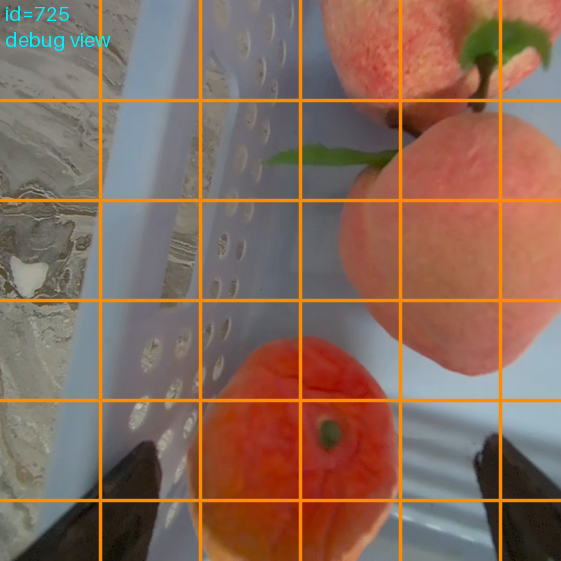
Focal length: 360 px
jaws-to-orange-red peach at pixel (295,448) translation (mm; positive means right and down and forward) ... (-7, -6, -4)
